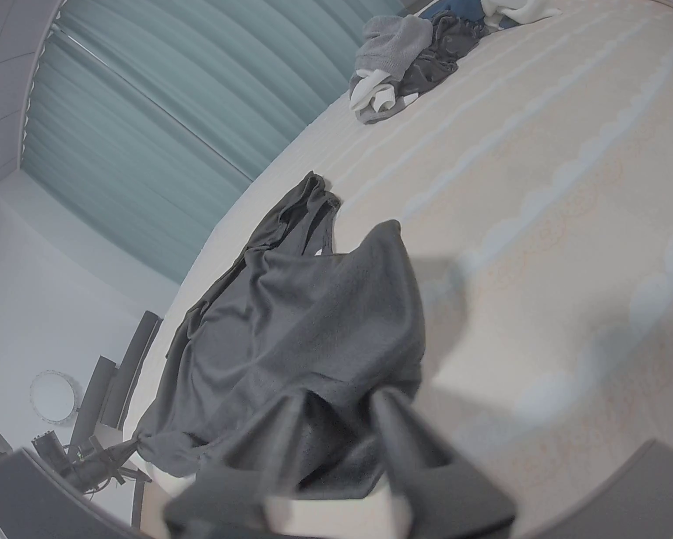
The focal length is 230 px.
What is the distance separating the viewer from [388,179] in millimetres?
215

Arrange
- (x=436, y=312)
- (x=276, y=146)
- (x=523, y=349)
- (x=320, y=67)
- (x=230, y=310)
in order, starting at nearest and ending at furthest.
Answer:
(x=523, y=349) → (x=436, y=312) → (x=230, y=310) → (x=320, y=67) → (x=276, y=146)

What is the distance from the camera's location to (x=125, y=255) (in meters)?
1.91

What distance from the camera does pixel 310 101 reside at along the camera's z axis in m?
1.28

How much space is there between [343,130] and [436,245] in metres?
0.44

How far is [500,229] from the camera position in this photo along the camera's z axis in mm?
108

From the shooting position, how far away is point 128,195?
1538mm

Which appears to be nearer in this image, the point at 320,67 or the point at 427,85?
the point at 427,85

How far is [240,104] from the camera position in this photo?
1.24m

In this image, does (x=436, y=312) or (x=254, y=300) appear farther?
(x=254, y=300)

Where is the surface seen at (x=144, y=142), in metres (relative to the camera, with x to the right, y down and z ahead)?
(-1.484, -0.988, 1.273)

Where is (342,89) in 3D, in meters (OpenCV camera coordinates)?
(0.045, -1.163, 1.238)

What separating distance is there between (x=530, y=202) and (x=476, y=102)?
0.17 meters

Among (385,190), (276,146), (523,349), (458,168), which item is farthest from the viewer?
(276,146)

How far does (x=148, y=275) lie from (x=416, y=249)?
2.88 m

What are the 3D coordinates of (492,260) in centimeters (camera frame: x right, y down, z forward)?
(8.1, -0.5, 10.4)

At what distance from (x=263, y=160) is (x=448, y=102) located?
62.88 inches

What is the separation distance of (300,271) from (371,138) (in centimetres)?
23.8

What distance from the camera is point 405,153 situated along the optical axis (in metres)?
0.22

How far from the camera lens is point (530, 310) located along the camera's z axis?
0.08 m

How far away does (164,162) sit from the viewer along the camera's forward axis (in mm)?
1418

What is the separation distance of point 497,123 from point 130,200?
2527 mm

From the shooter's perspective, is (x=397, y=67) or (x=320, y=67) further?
(x=320, y=67)
